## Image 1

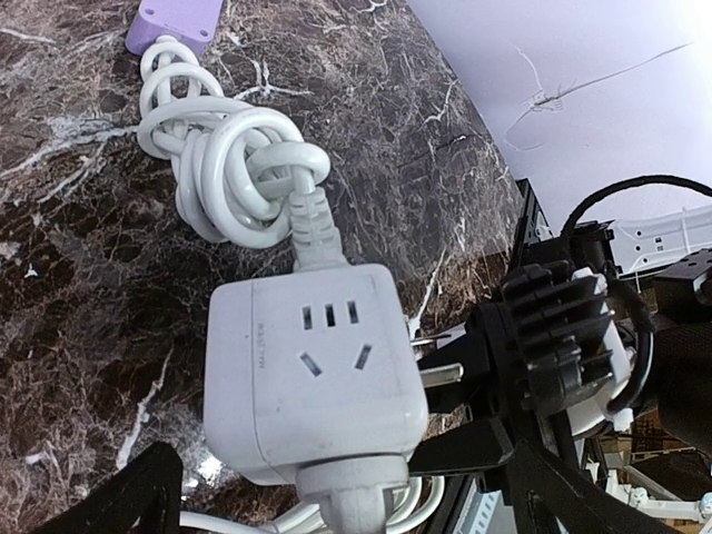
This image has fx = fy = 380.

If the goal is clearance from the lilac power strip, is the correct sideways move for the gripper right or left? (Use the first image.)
right
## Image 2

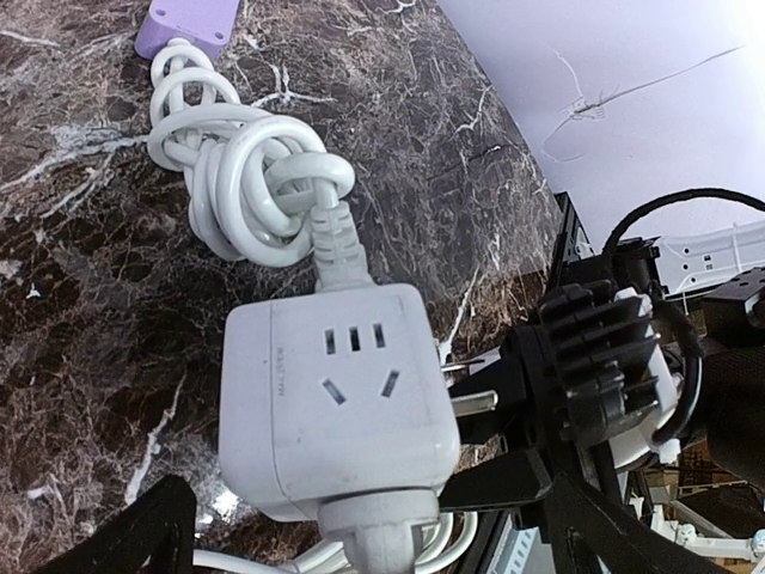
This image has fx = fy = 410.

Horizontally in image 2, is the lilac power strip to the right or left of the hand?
left
